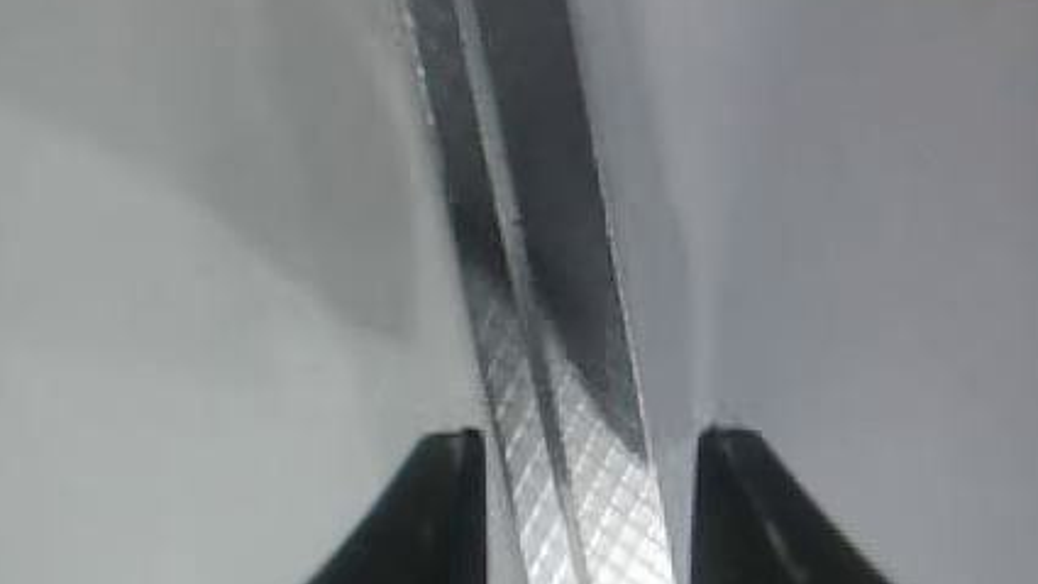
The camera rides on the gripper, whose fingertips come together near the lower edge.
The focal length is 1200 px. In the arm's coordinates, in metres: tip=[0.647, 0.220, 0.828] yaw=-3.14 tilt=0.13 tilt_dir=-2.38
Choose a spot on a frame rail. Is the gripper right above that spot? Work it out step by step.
Frame rail: pixel (519, 216)
Where the gripper would land: (576, 466)
Gap right in the picture ≈ -0.006 m
Gap up in the picture ≈ 0.030 m
Picture right, in the arm's axes = (cos(yaw), sin(yaw)) = (cos(-3.14), sin(-3.14)) = (-1.000, -0.002)
Picture up, in the arm's axes = (-sin(yaw), cos(yaw)) = (0.002, -1.000)
Move = gap right × picture right + gap up × picture up = -0.006 × (-1.000, -0.002) + 0.030 × (0.002, -1.000) = (0.006, -0.030) m
Goal = tip + move = (0.647, 0.220) + (0.006, -0.030) = (0.653, 0.190) m
Length of the move = √(0.006² + (-0.030)²) = 0.031 m
Lined up (within 0.02 m)? 0.031 ≥ 0.02, so no
